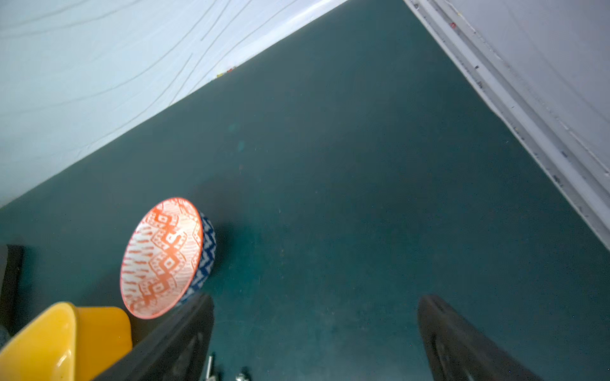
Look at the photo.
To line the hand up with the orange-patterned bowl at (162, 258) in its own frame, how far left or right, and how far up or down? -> left 19.4 centimeters; down 11.3 centimeters
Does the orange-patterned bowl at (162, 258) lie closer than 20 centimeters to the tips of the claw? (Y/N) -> N
